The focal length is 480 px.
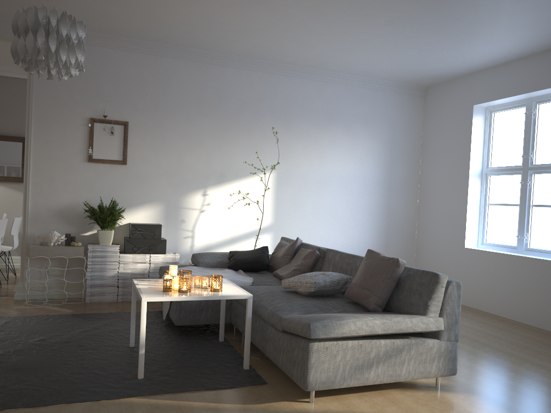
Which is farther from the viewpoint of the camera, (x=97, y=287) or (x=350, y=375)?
(x=97, y=287)

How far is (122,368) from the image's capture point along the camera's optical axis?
10.1 feet

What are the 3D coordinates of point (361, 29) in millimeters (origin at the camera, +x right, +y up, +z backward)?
(811, 1735, -4479)

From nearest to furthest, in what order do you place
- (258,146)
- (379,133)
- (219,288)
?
(219,288) → (258,146) → (379,133)

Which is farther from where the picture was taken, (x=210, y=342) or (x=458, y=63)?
(x=458, y=63)

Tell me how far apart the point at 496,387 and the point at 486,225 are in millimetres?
3071

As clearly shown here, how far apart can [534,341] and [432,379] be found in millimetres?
1659

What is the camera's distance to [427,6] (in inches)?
153

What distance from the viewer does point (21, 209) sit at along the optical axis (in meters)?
6.74

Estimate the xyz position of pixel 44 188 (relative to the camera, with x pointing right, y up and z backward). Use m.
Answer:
(-2.38, 0.26, -4.91)

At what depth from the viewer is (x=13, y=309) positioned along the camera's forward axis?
445cm

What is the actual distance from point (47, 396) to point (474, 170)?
5.05 metres

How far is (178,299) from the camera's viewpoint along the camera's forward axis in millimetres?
2992

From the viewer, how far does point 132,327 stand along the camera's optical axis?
3521mm

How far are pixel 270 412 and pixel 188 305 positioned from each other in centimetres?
151

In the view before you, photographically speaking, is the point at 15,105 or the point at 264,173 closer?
the point at 264,173

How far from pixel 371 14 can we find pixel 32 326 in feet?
12.7

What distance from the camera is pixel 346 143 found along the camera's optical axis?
20.2ft

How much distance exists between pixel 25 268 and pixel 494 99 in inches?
213

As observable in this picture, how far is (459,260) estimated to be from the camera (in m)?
5.84

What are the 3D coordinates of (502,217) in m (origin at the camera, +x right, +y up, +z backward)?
(2.65, -0.04, -5.56)

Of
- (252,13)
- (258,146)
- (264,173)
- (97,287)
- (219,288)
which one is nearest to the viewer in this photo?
(219,288)

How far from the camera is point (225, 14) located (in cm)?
428
